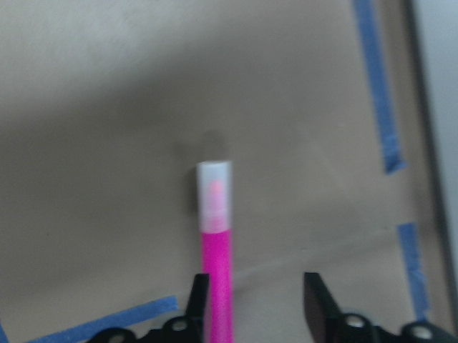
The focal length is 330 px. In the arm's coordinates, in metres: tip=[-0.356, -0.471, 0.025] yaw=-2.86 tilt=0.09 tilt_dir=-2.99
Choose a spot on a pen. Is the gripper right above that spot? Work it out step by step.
Pen: at (217, 250)
Where the gripper would land: (247, 264)
Gap right in the picture ≈ -0.018 m
Gap up in the picture ≈ 0.013 m
Picture right, in the arm's axes = (cos(yaw), sin(yaw)) = (cos(-2.86), sin(-2.86)) = (-0.961, -0.278)
Picture up, in the arm's axes = (-sin(yaw), cos(yaw)) = (0.278, -0.961)
Move = gap right * picture right + gap up * picture up = -0.018 * (-0.961, -0.278) + 0.013 * (0.278, -0.961) = (0.021, -0.007) m
Target = tip + move = (-0.356, -0.471) + (0.021, -0.007) = (-0.335, -0.478) m
Length of the move = sqrt(0.021^2 + (-0.007)^2) = 0.022 m
Lined up (within 0.02 m)? 0.022 >= 0.02, so no
